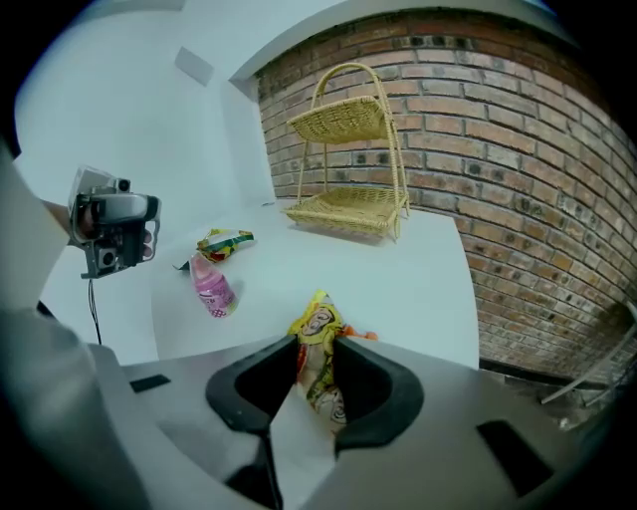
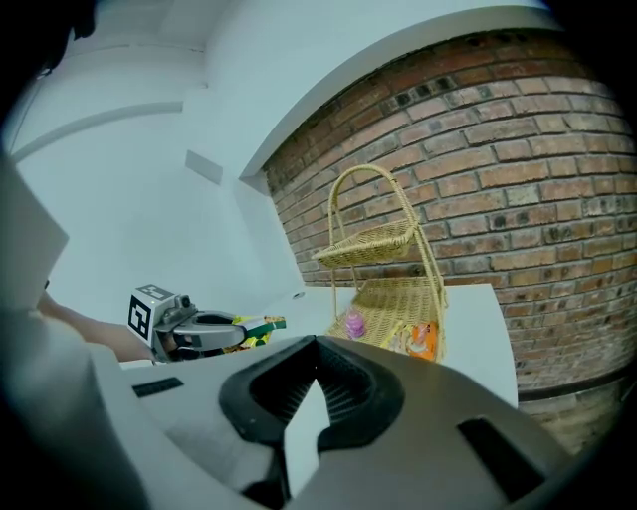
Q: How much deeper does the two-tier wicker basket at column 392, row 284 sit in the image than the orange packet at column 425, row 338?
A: 21.4 cm
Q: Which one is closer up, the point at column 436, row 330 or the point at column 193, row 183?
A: The point at column 436, row 330
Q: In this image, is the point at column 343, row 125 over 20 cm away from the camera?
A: Yes
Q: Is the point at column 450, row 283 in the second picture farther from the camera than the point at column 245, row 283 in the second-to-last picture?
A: Yes
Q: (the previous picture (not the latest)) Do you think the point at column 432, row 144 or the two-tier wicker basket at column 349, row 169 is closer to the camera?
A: The point at column 432, row 144
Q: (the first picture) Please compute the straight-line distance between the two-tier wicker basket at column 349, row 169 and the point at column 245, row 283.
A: 53.3 cm
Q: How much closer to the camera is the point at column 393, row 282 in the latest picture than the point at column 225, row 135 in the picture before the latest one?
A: 9.2 cm
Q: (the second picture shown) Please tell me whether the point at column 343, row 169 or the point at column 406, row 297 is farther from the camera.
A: The point at column 343, row 169
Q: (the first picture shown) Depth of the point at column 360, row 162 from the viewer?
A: 47.4 cm
